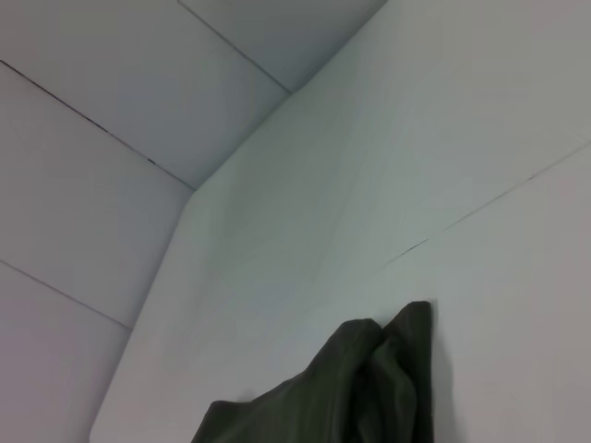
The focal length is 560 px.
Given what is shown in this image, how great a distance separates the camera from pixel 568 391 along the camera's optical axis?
28.4cm

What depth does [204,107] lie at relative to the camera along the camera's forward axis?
3.701 ft

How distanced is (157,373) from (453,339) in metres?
0.555

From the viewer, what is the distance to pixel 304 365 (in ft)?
1.626

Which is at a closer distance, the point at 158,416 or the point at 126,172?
the point at 158,416

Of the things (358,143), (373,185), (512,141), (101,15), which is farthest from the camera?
(101,15)

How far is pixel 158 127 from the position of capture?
3.893 feet

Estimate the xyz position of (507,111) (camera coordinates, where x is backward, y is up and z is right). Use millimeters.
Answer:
(-463, 93, 170)

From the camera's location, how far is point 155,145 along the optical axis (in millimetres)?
1227

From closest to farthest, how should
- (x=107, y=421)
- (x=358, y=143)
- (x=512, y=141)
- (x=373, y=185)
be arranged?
(x=512, y=141) < (x=373, y=185) < (x=358, y=143) < (x=107, y=421)

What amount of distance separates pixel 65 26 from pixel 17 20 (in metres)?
0.093

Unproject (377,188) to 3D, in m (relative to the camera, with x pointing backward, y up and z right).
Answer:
(-0.572, 0.036, 0.078)

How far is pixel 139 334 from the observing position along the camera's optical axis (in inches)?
39.55

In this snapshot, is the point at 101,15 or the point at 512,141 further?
the point at 101,15

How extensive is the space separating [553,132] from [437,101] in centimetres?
18.4

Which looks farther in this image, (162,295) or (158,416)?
(162,295)

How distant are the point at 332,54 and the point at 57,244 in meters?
0.618

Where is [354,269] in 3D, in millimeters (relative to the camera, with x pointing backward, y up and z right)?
(-516, -42, 49)

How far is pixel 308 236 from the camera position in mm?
643

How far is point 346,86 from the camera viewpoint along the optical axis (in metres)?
0.836

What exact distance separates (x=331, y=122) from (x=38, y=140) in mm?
647

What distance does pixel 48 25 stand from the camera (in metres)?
1.039

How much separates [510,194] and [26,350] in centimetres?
85.1
